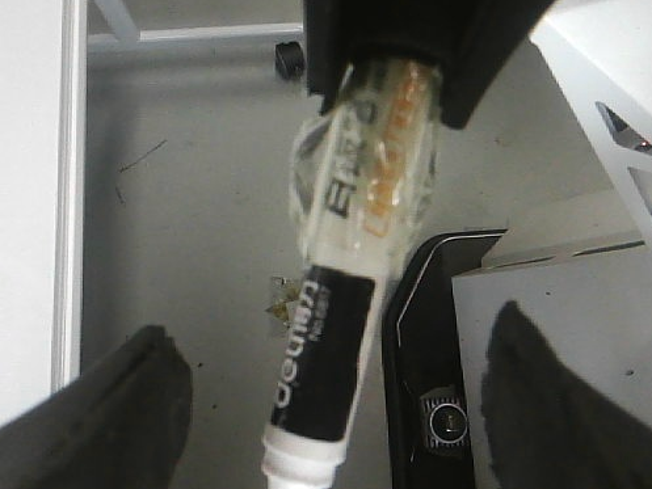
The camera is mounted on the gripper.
* **depth of the surface at (606, 454):** 7.4 cm
* **Euclidean distance the surface at (197, 384) to the surface at (606, 454):** 94.6 cm
* **measured depth of the surface at (197, 384):** 97.4 cm
* **the surface at (51, 462) depth from viewpoint:** 7.0 cm
* **distance between the surface at (51, 462) and the surface at (228, 332):** 93.8 cm
* **camera range to the surface at (228, 332):** 99.3 cm
* **nearer item, the surface at (141, 81) vs the surface at (80, 154):** The surface at (80, 154)
* **the surface at (20, 260) depth estimate:** 35.7 cm
